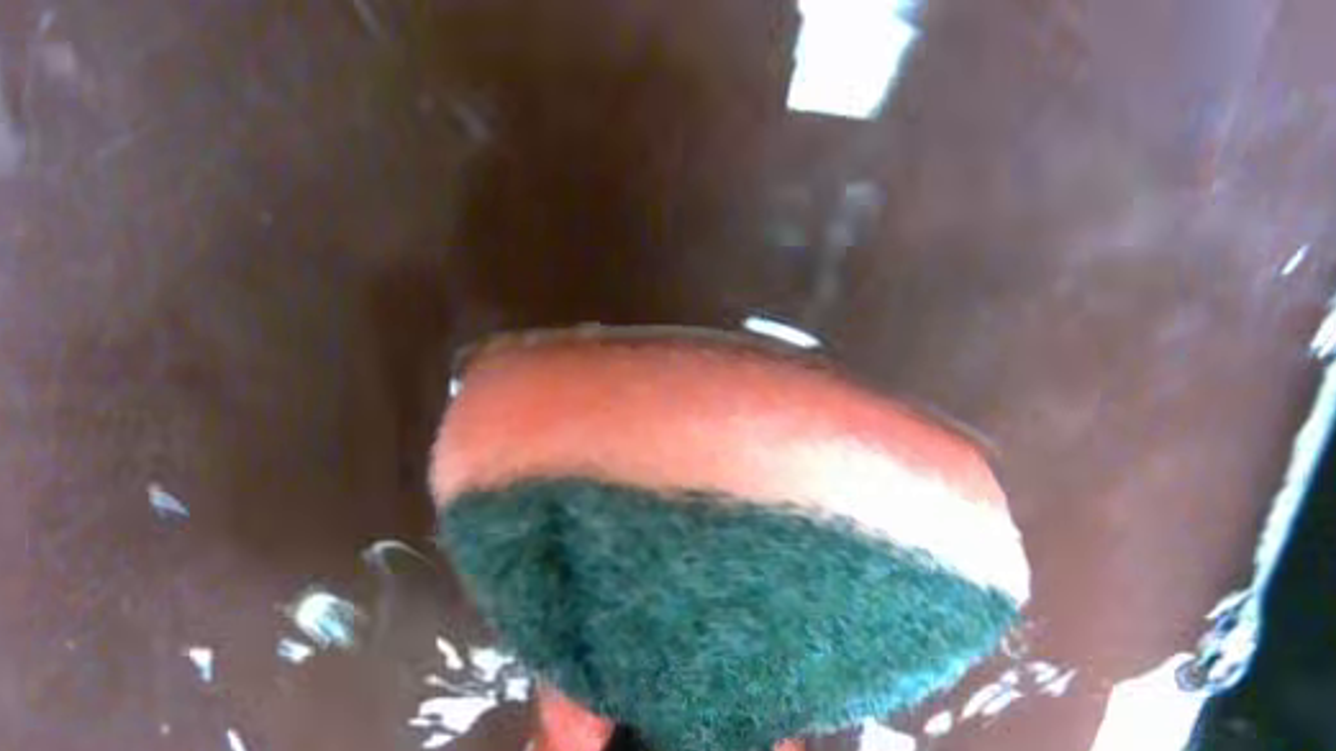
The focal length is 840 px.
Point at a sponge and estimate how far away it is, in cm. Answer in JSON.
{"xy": [737, 552], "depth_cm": 7.0}
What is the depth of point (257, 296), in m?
0.081
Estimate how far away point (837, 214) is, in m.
0.080
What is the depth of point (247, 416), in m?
0.086
